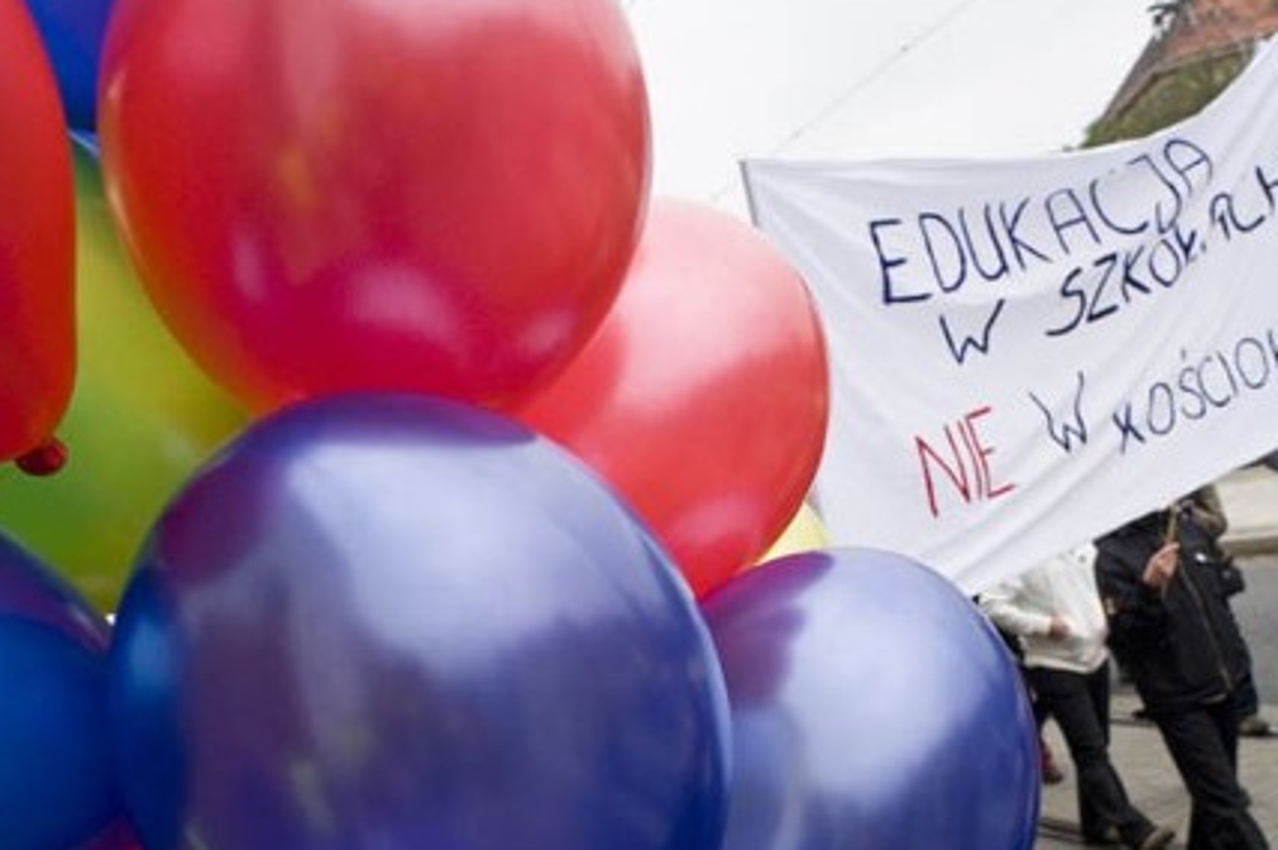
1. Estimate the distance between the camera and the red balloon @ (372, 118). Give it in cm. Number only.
68.3
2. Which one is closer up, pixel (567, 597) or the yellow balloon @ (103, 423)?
pixel (567, 597)
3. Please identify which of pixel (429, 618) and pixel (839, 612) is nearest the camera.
pixel (429, 618)
